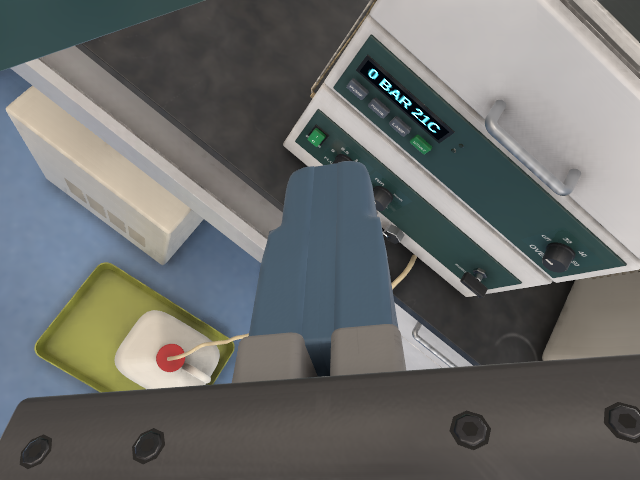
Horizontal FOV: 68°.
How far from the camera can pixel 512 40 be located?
38.9 centimetres

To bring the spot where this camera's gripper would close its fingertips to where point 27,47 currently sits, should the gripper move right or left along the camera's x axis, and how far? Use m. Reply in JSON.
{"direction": "left", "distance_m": 0.132}

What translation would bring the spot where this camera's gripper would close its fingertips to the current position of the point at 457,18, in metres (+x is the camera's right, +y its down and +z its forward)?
(0.111, -0.181, 0.271)

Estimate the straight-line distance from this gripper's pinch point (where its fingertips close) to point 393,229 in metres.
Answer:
0.622

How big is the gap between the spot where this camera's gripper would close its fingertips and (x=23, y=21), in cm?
16.1

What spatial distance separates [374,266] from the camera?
90mm

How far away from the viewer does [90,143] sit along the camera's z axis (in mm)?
1022

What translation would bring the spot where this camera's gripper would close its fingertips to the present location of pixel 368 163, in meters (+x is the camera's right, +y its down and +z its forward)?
(0.060, -0.098, 0.515)

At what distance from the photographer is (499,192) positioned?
544 millimetres

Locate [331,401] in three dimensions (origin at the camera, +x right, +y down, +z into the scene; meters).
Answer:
(0.002, 0.022, 0.065)

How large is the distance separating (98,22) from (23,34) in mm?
33

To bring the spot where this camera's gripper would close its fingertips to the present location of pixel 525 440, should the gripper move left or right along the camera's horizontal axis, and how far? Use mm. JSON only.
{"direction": "right", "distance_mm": 19}

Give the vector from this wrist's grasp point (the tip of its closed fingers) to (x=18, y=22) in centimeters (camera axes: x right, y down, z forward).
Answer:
(-12.6, -8.1, 6.0)

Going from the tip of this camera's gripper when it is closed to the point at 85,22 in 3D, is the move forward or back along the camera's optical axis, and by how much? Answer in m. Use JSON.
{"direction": "forward", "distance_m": 0.082}

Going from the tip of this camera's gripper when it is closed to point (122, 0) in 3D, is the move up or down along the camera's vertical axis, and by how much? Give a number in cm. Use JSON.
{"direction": "up", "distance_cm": 10.2}

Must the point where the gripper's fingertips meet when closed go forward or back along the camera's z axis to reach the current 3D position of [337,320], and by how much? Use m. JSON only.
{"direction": "back", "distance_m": 0.049}

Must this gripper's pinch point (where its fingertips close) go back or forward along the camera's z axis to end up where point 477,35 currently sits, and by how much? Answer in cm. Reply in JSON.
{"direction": "forward", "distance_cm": 27.3}

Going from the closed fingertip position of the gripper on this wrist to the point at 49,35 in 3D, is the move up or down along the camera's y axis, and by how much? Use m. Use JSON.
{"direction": "up", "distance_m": 0.083}
